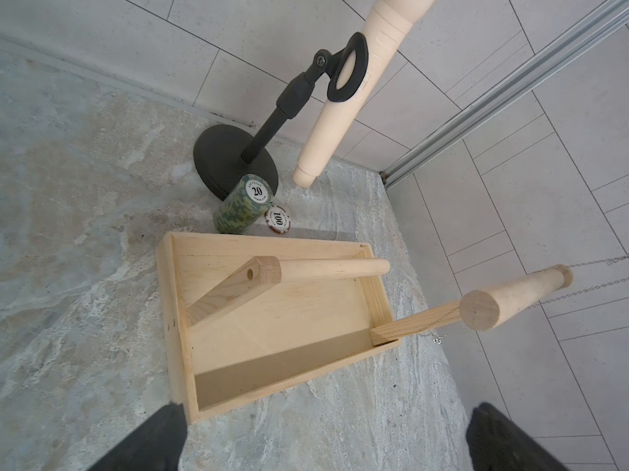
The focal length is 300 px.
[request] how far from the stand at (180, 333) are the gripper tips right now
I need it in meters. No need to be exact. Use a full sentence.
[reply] The distance from the fingertips to the stand at (180, 333) is 0.18 m.
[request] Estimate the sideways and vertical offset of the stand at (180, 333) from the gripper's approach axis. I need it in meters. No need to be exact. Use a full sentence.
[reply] Aligning the claw with the stand at (180, 333) in the gripper's frame takes 0.11 m to the left and 0.08 m down.
